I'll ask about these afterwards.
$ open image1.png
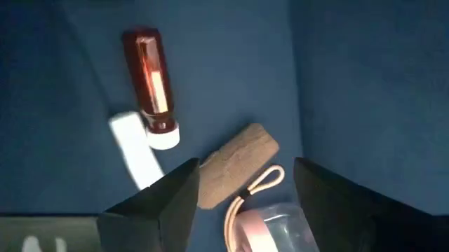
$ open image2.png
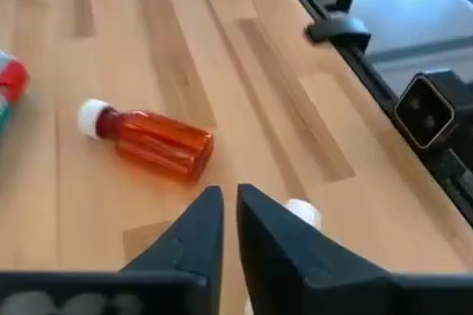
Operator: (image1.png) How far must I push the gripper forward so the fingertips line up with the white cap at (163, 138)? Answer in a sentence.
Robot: I'd say 3.8 inches.
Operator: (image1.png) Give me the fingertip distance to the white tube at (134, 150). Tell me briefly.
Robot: 5.4 inches.
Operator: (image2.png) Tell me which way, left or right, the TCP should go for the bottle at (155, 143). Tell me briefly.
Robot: Left for the bottle at (155, 143).
